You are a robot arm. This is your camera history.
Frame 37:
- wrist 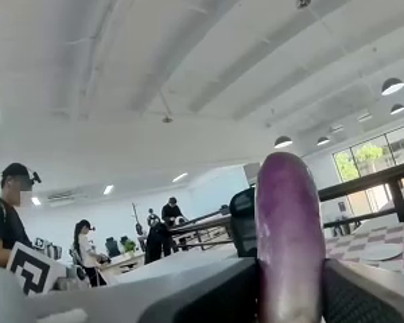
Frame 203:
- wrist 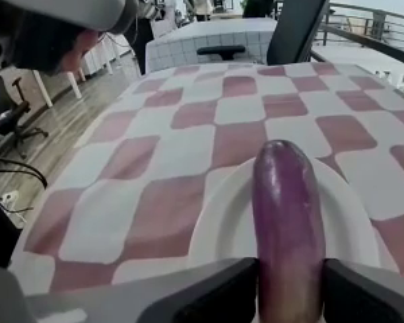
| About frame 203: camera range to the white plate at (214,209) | 0.16 metres |
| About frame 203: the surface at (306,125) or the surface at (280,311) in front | the surface at (280,311) |
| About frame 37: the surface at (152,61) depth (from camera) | 3.66 metres |
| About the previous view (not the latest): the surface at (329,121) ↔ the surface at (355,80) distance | 1.71 metres |
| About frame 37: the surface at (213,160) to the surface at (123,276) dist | 3.96 metres |
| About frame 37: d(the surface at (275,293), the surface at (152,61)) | 4.12 metres |
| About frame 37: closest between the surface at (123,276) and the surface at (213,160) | the surface at (123,276) |
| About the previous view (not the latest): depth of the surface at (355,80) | 4.14 metres |
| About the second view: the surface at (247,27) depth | 1.11 metres |
